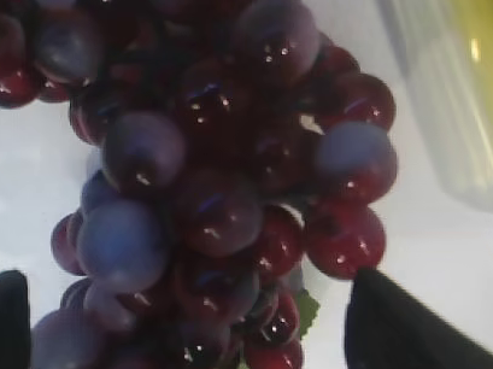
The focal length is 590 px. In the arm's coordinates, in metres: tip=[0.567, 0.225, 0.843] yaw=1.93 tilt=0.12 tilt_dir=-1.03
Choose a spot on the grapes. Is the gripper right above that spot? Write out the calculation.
Grapes: at (187, 175)
Where the gripper would land: (190, 291)
Gap right in the picture: about -0.002 m
Gap up in the picture: about 0.024 m
Picture right, in the arm's axes = (cos(yaw), sin(yaw)) = (cos(1.93), sin(1.93)) = (-0.352, 0.936)
Picture up, in the arm's axes = (-sin(yaw), cos(yaw)) = (-0.936, -0.352)
Move = gap right * picture right + gap up * picture up = -0.002 * (-0.352, 0.936) + 0.024 * (-0.936, -0.352) = (-0.022, -0.010) m
New position = tip + move = (0.567, 0.225) + (-0.022, -0.010) = (0.545, 0.215) m
Length of the move = sqrt((-0.022)^2 + (-0.010)^2) = 0.024 m
Lined up (within 0.02 m)? 0.024 >= 0.02, so no
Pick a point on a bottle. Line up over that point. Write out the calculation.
Bottle: at (464, 42)
Where the gripper would land: (190, 291)
Gap right in the picture: about 0.070 m
Gap up in the picture: about 0.040 m
Picture right, in the arm's axes = (cos(yaw), sin(yaw)) = (cos(1.93), sin(1.93)) = (-0.352, 0.936)
Picture up, in the arm's axes = (-sin(yaw), cos(yaw)) = (-0.936, -0.352)
Move = gap right * picture right + gap up * picture up = 0.070 * (-0.352, 0.936) + 0.040 * (-0.936, -0.352) = (-0.062, 0.051) m
New position = tip + move = (0.567, 0.225) + (-0.062, 0.051) = (0.505, 0.276) m
Length of the move = sqrt((-0.062)^2 + 0.051^2) = 0.080 m
Lined up before moving (within 0.02 m)? 0.080 >= 0.02, so no
